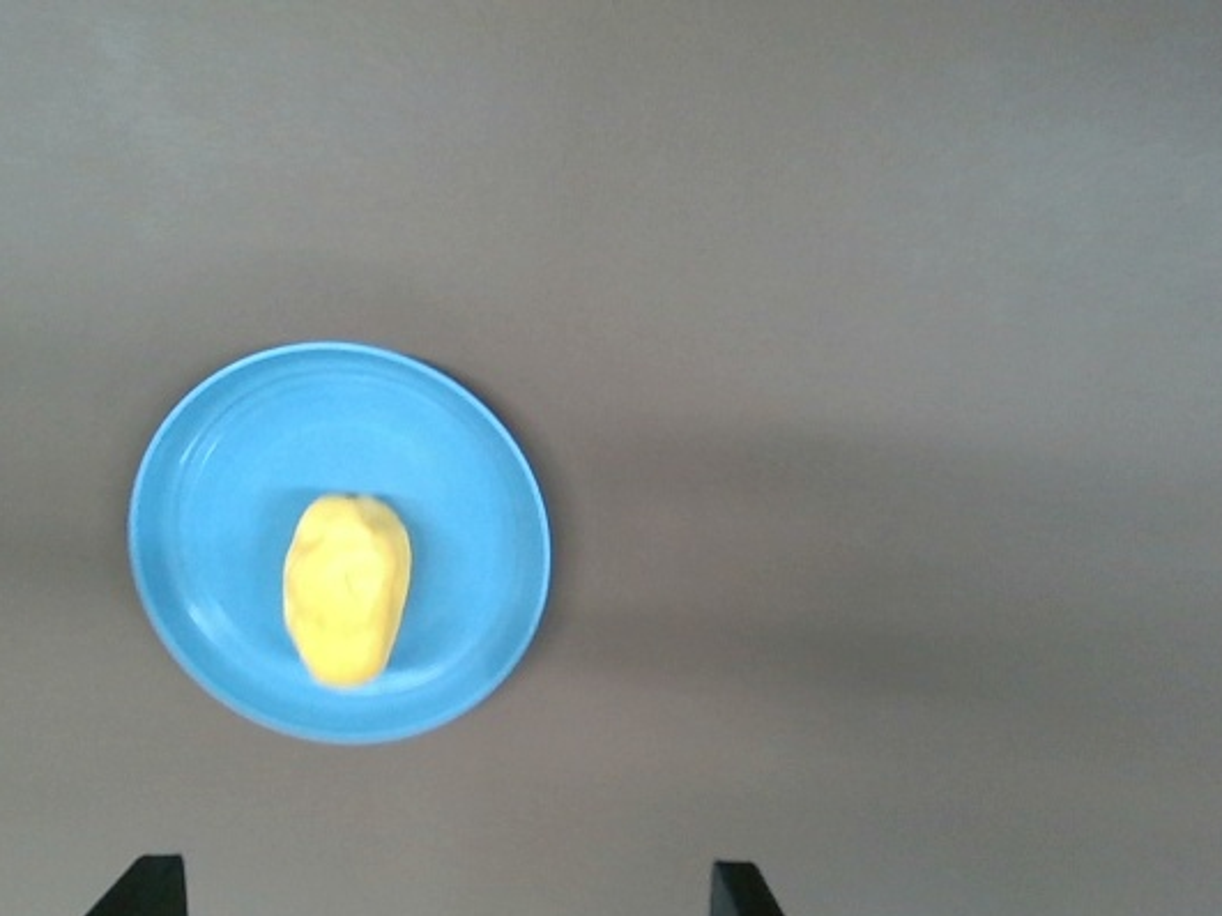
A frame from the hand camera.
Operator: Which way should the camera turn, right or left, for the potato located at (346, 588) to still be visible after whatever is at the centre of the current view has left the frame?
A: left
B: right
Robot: A
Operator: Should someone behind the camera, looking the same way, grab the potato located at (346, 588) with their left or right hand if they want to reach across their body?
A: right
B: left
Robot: A
